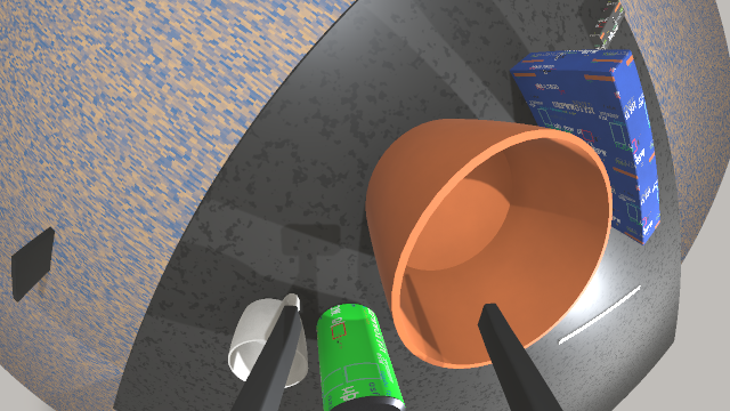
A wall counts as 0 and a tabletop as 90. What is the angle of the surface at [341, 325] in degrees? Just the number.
0
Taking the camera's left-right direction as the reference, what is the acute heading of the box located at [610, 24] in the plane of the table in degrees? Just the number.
52
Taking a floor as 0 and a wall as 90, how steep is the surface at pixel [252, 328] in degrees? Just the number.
88
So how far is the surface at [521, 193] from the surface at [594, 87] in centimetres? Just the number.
13.0
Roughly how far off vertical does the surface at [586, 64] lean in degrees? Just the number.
0
